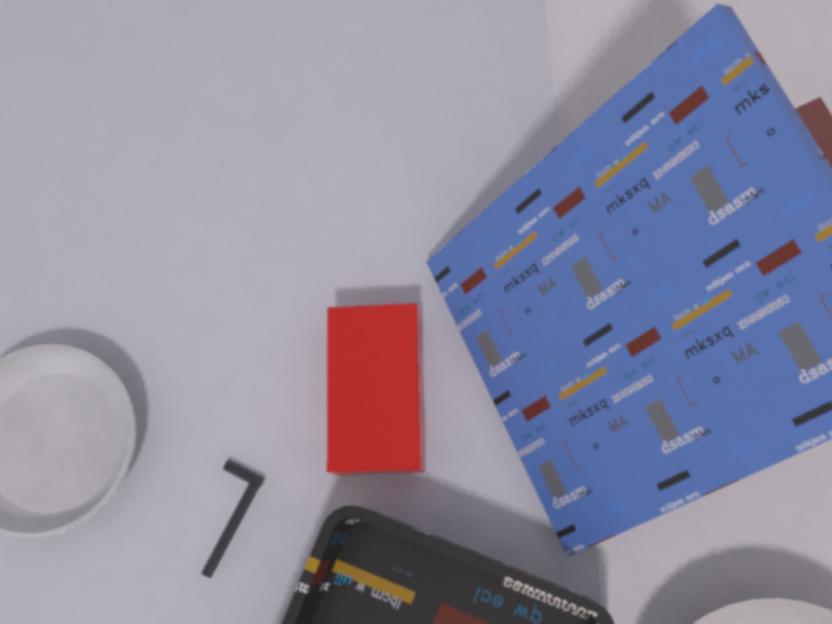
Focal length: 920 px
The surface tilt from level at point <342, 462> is 0°.
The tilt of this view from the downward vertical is 16°.
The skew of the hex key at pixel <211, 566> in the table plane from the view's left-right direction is 63°.
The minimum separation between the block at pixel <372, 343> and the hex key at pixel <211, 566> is 0.029 m.
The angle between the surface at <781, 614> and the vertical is 24°.
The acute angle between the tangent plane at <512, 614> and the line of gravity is 90°.
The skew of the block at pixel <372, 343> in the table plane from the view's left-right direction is 89°.
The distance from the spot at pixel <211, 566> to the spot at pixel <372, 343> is 0.110 m.
